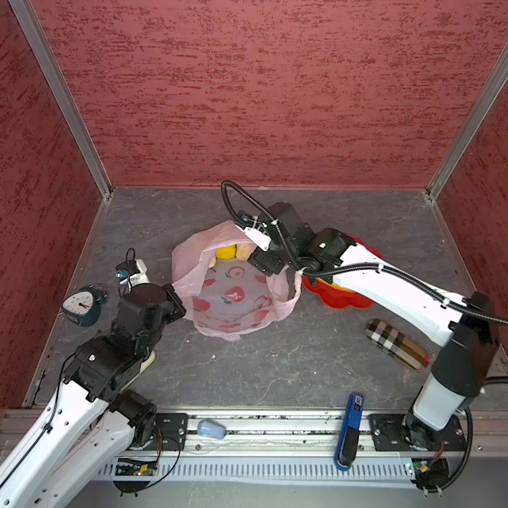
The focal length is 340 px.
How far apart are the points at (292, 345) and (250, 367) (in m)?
0.121
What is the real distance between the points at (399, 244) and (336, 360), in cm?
44.4
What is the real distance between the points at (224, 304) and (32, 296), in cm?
48.6
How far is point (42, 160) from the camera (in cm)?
90.9
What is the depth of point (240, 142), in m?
1.113
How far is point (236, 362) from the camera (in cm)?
85.6
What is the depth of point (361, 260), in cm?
53.5
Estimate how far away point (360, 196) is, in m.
1.227
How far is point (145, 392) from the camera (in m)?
0.805
